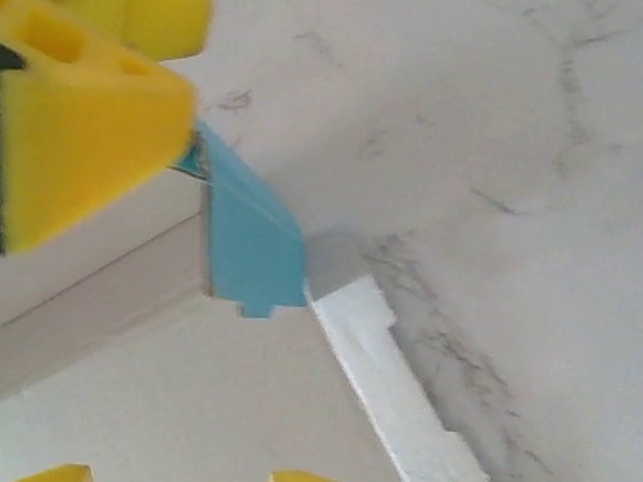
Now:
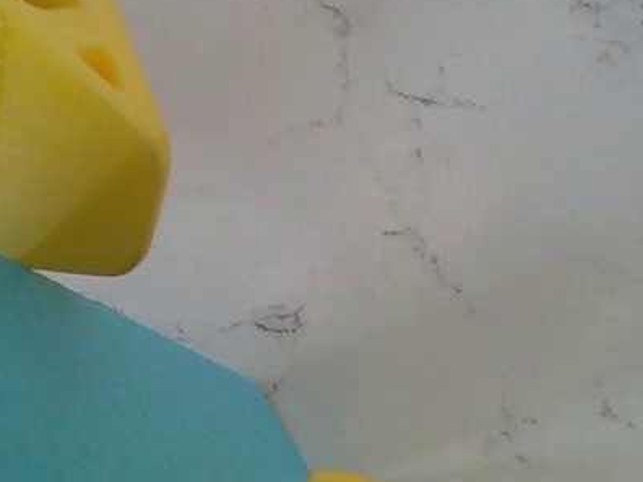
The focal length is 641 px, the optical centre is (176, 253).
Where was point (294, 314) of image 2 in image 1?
[245, 95]
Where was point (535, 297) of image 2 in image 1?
[384, 63]
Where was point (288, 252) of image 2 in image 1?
[236, 57]
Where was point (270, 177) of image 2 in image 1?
[217, 9]
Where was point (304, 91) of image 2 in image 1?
out of view
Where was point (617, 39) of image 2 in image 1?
out of view
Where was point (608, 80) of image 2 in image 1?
out of view
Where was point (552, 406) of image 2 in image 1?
[394, 121]
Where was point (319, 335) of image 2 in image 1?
[261, 105]
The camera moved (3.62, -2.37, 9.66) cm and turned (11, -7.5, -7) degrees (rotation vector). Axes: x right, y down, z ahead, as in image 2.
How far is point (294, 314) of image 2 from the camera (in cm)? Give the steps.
Match in image 1: (245, 95)
Lens distortion: small
With the camera's turn undone = (245, 95) rotated by (-11, 7.5, 7) degrees = (340, 233)
Disparity in y = 233 - 314 = -81 px
Pixels from centre = 233 - 253 = -20 px
Depth = (focal length × move down - pixels from centre × move ahead) / disparity = (641 × (-2.37) - (-20) × 9.66) / (-81) = (-1519.17 - (-193.2)) / (-81) = -1325.97 / (-81) = 16.4 cm
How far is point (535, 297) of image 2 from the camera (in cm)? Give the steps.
Match in image 1: (384, 63)
Lens distortion: small
With the camera's turn undone = (384, 63) rotated by (-11, 7.5, 7) degrees = (487, 216)
Disparity in y = 216 - 297 = -81 px
Pixels from centre = 216 - 253 = -37 px
Depth = (focal length × move down - pixels from centre × move ahead) / disparity = (641 × (-2.37) - (-37) × 9.66) / (-81) = (-1519.17 - (-357.42)) / (-81) = -1161.75 / (-81) = 14.3 cm
